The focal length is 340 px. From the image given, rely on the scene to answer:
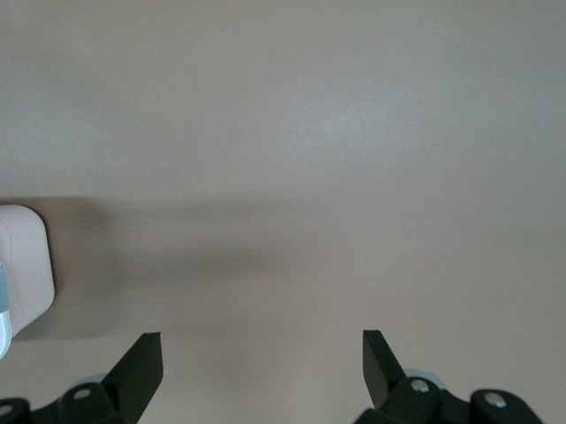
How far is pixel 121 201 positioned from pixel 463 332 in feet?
2.071

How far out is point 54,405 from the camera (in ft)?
0.341

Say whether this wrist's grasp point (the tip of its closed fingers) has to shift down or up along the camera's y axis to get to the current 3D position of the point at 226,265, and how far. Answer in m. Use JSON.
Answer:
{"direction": "down", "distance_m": 0.029}

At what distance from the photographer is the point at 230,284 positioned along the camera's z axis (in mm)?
591

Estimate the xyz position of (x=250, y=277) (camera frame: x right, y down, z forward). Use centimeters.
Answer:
(-5.9, 11.1, 58.8)

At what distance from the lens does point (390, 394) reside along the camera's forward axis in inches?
4.27

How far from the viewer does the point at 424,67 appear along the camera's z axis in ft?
1.730

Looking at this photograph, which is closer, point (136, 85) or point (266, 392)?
point (136, 85)

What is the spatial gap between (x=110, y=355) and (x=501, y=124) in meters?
0.777

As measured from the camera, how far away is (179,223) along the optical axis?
1.889 ft

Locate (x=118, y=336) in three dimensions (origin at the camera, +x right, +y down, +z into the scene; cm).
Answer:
(-30.1, 22.3, 61.1)

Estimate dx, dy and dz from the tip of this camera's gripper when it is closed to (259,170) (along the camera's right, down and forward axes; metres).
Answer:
(-0.031, -0.129, 0.395)

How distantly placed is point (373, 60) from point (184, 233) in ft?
1.356

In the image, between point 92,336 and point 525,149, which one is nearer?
point 525,149

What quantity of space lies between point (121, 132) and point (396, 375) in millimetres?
566

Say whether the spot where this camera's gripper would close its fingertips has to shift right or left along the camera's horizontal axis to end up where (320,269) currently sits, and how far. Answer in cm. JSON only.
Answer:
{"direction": "right", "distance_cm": 7.1}

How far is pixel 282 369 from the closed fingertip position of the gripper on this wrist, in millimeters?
503

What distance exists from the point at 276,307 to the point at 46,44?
1.855 ft

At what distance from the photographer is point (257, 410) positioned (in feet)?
2.065

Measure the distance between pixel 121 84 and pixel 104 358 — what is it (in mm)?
482

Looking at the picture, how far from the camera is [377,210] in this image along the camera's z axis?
22.24 inches

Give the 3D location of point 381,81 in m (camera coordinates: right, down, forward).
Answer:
(0.151, -0.206, 0.532)

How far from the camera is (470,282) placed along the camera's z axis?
22.85 inches

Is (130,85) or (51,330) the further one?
(51,330)

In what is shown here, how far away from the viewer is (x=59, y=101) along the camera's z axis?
0.548m
